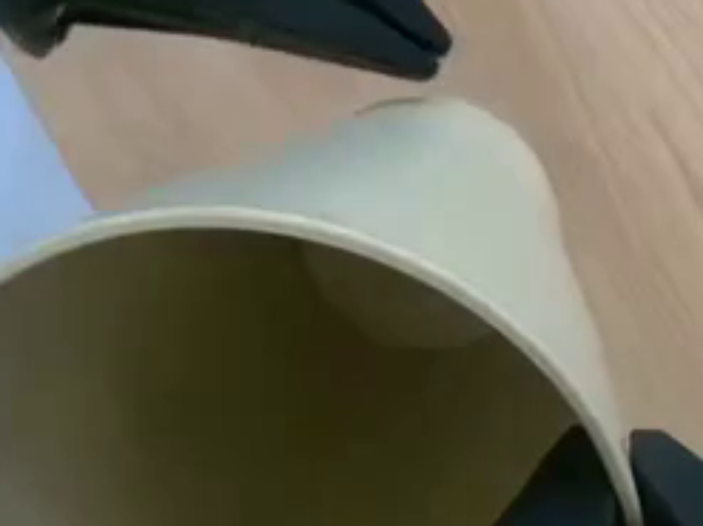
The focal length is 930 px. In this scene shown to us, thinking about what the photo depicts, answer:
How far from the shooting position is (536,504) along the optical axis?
0.080 m

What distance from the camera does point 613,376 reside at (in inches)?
9.62

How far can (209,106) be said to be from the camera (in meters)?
0.287

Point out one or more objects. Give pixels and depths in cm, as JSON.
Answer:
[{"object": "cup", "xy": [260, 413], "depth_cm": 16.4}]

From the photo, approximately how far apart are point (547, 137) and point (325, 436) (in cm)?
12.7

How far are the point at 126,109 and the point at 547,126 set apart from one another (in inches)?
4.87

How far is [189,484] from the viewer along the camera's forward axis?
145 mm

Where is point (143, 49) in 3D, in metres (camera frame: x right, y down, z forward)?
(-0.058, -0.062, 0.295)

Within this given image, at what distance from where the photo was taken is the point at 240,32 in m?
0.180

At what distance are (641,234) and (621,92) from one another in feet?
0.135

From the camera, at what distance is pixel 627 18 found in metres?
0.257

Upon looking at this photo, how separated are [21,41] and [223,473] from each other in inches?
3.19

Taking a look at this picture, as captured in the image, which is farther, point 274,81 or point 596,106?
point 274,81

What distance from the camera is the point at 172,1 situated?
0.173 meters

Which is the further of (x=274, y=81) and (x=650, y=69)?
(x=274, y=81)

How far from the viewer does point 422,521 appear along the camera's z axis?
0.490 ft

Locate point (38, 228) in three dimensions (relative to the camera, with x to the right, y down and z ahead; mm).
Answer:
(-140, -15, 468)
